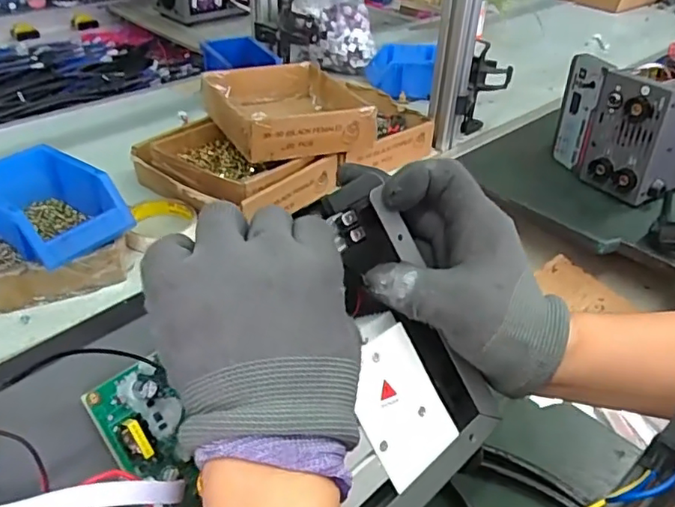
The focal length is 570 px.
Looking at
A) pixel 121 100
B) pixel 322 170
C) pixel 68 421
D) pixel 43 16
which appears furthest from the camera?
pixel 43 16

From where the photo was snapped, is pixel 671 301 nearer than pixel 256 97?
Yes

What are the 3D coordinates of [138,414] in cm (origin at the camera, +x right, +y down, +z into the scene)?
(-10.5, 8.5, 30.3)

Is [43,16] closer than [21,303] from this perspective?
No

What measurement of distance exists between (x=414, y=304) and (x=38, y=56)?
126.7 cm

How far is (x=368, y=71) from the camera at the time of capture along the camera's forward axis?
1.083 m

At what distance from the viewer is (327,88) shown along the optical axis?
32.54 inches

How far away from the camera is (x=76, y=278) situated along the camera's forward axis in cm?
59.0

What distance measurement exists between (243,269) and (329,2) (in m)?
0.904

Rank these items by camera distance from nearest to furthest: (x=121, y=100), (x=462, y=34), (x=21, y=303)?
(x=21, y=303)
(x=462, y=34)
(x=121, y=100)

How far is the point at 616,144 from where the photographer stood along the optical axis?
0.746 meters

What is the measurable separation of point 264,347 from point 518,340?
0.146 m

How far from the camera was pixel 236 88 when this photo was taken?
833 mm

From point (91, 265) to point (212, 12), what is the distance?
982 millimetres

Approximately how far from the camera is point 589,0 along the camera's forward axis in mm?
1668

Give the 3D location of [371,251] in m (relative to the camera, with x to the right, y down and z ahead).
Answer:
(0.019, -0.001, 0.327)

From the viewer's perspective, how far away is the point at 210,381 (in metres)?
0.232

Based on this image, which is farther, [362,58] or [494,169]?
[362,58]

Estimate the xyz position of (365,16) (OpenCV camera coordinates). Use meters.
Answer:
(0.052, -0.437, 1.057)

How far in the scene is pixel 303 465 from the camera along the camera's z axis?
0.220m

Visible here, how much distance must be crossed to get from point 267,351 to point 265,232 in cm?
5.4

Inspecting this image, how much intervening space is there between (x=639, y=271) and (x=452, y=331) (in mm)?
581

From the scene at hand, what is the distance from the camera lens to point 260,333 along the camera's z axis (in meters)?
0.227
